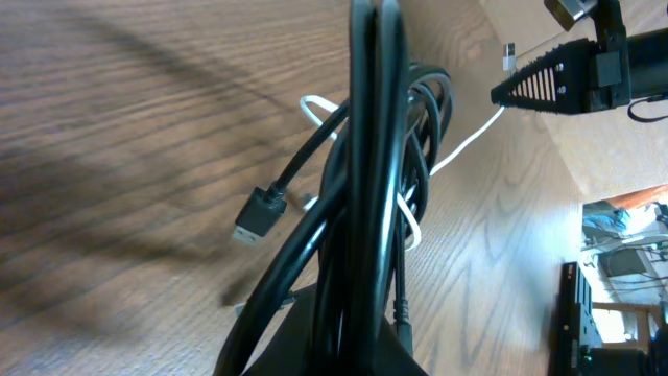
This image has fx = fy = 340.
Could you check which is nearer to the camera, the spot at pixel (82, 279) or the spot at pixel (586, 295)? The spot at pixel (82, 279).
Estimate the true distance between the spot at pixel (289, 357) and the spot at pixel (82, 279). About 5.5 inches.
From where the camera sits, does the spot at pixel (529, 337) lie nearer than the spot at pixel (633, 48)? Yes or no? No.
Distance from camera to the spot at pixel (335, 232): does it exceed 2 inches? Yes or no? Yes.
From this vantage point, how far off is the spot at pixel (648, 90)? About 11.4 inches.
Distance from the spot at pixel (335, 232) to the spot at pixel (529, 337)? About 18.0 inches.
depth of the spot at pixel (289, 357) About 2.4 inches.
Report the point-to-point distance between the spot at pixel (648, 90) and the spot at pixel (633, 48). About 1.5 inches.
